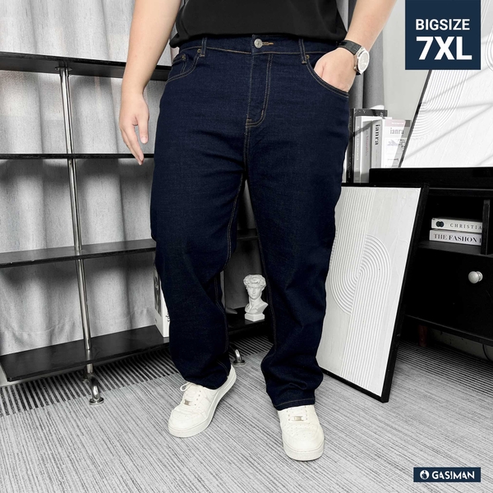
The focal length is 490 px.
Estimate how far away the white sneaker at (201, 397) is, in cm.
141.1
